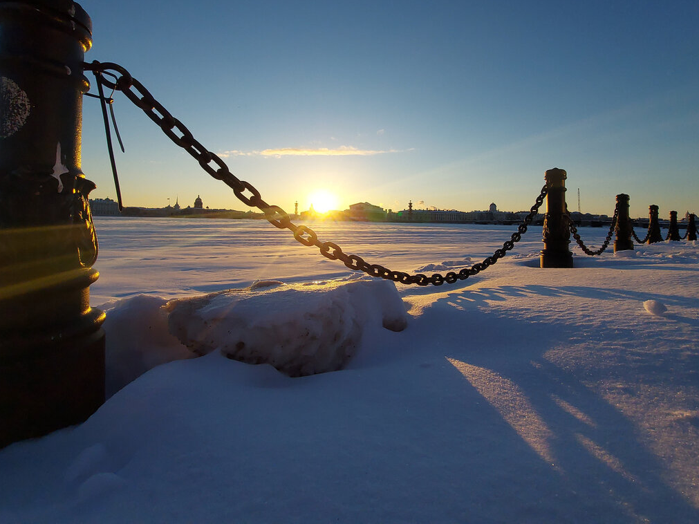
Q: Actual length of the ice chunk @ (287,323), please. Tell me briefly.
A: It measures roughly 538mm.
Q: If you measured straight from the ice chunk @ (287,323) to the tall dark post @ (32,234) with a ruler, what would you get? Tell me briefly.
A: Straight line: 506mm.
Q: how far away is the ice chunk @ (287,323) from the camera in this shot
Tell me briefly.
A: Looks like 1009mm.
